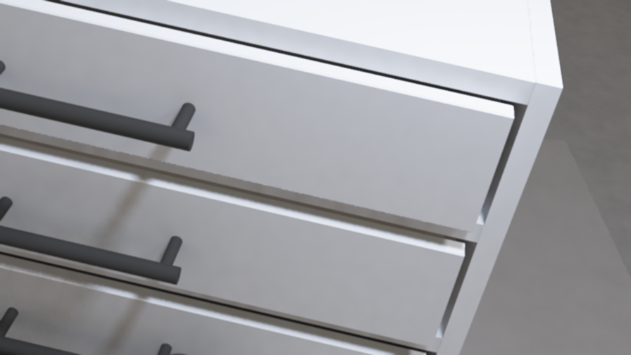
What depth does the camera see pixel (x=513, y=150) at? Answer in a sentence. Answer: The depth is 49.0 centimeters.
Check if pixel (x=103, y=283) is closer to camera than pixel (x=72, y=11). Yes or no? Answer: no
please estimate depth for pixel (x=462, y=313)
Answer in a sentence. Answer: It's about 56.6 centimeters away.
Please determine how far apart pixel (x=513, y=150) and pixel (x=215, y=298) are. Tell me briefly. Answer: Roughly 22.6 centimeters in a straight line.
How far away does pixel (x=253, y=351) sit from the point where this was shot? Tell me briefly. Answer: Maybe 60.0 centimeters.
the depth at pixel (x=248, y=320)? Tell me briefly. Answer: Somewhere near 58.8 centimeters.
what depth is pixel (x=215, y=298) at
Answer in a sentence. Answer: The camera is 59.3 centimeters from pixel (x=215, y=298).
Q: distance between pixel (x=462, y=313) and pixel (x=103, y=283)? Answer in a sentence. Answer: It comes to 24.0 centimeters.
